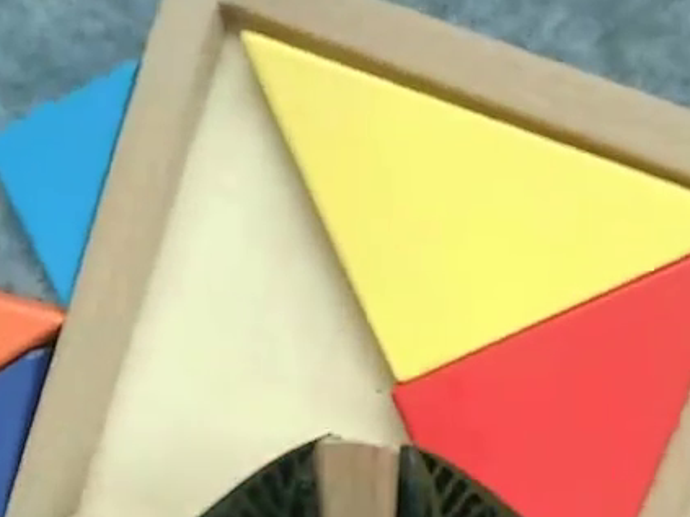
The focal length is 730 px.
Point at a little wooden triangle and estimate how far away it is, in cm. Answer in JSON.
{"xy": [561, 413], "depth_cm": 13.0}
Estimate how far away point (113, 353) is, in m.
0.14
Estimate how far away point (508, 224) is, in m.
0.13
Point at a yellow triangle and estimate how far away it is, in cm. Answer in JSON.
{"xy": [475, 225], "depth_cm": 12.8}
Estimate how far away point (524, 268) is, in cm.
12.8
